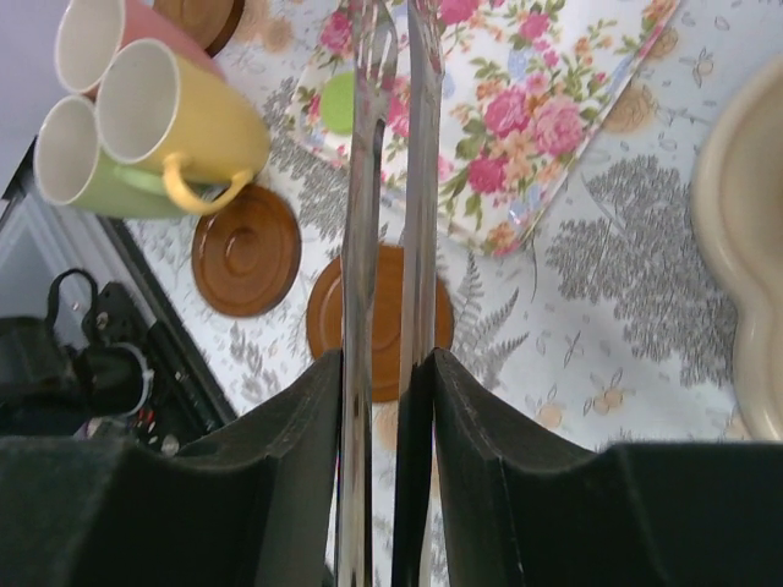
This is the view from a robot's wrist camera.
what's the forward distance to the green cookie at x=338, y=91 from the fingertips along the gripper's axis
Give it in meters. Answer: Looks like 0.262 meters.
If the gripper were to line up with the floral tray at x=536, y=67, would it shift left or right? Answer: Looks like right.
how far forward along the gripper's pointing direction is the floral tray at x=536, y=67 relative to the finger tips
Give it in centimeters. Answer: About 21.8 centimeters, forward only.
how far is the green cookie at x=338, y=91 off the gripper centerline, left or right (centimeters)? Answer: 3.9 centimeters left or so.
